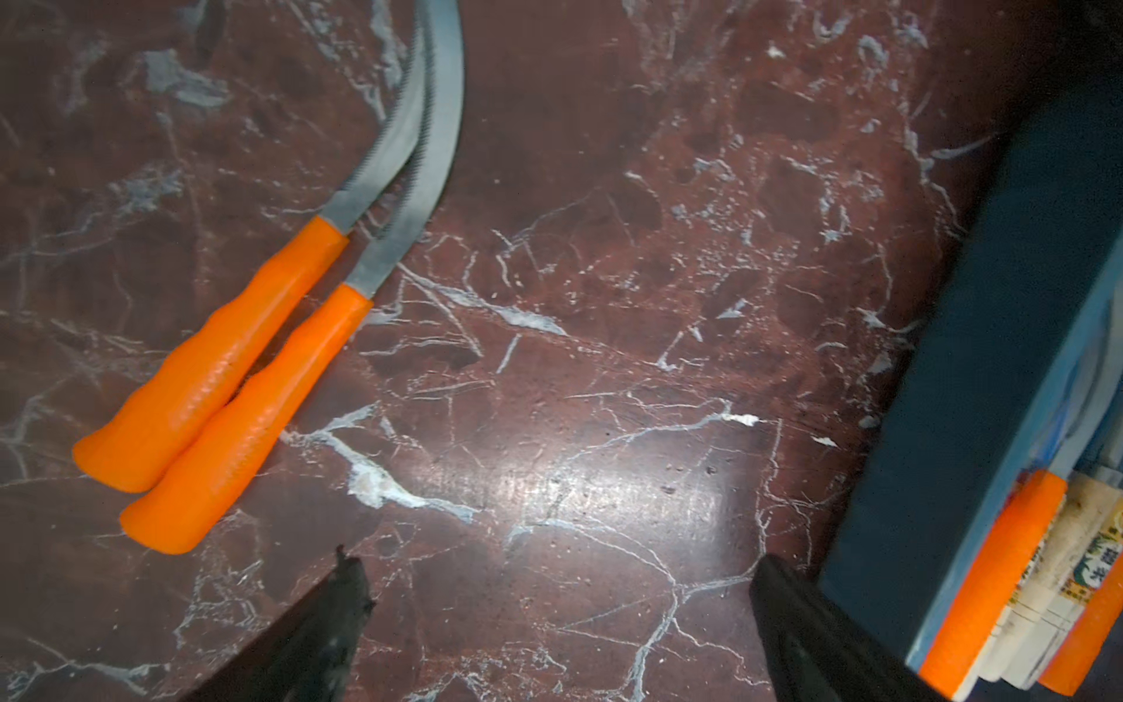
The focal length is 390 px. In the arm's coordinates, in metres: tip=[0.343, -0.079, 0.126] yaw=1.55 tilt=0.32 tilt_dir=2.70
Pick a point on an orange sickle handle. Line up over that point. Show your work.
Orange sickle handle: pixel (1019, 530)
Where the gripper would land: (533, 414)
Error right in the image: about 0.245 m
Error up in the image: about -0.057 m
Image right, in the arm's axes = (cos(yaw), sin(yaw)) = (cos(1.55), sin(1.55)) = (0.021, 1.000)
Image up, in the arm's axes = (-sin(yaw), cos(yaw)) = (-1.000, 0.021)
Move = error right * image right + error up * image up = 0.245 * (0.021, 1.000) + (-0.057) * (-1.000, 0.021) = (0.062, 0.244) m
Target = tip + move = (0.343, -0.079) + (0.062, 0.244) = (0.405, 0.165) m
Length of the move = sqrt(0.062^2 + 0.244^2) = 0.252 m
Lined up before moving (within 0.02 m)? 0.252 >= 0.02, so no
